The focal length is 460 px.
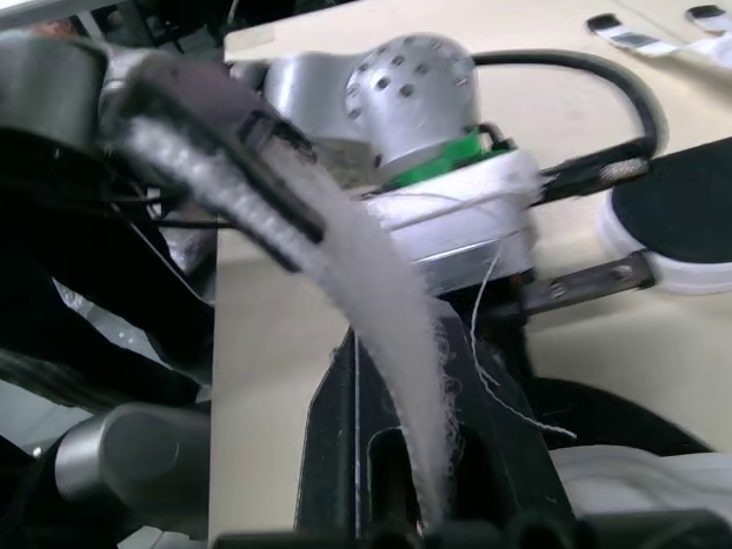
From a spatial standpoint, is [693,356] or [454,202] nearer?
[454,202]

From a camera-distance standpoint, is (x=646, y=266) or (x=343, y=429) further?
(x=646, y=266)

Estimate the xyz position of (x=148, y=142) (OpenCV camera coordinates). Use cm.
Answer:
(-3.3, -2.0, 7.0)

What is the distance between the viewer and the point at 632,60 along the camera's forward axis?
34.5cm

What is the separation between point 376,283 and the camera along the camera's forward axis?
7.7 cm

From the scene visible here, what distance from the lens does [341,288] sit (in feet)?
0.238

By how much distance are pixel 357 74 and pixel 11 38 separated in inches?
6.23

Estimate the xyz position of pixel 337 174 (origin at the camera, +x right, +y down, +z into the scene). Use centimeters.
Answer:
(-1.4, -4.9, 22.3)

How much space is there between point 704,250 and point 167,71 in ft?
0.779

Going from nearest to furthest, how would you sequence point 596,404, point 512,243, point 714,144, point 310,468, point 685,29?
1. point 310,468
2. point 512,243
3. point 596,404
4. point 714,144
5. point 685,29

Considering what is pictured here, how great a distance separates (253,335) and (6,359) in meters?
0.709

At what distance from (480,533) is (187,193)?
6.3 cm

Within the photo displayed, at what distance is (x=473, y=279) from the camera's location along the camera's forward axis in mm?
122

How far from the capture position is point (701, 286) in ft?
0.705

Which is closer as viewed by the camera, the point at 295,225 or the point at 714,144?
the point at 295,225

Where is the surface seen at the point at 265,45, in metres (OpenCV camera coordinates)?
(-0.107, -0.245, 0.487)

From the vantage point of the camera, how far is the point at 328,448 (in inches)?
2.50

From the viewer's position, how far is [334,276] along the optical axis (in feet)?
0.242

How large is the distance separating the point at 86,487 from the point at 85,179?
0.223m

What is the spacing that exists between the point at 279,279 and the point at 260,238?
202 mm

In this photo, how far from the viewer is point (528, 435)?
63 millimetres

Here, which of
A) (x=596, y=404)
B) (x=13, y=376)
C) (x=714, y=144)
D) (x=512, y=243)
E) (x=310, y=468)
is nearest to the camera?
(x=310, y=468)

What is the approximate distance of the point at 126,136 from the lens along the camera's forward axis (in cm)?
7.1
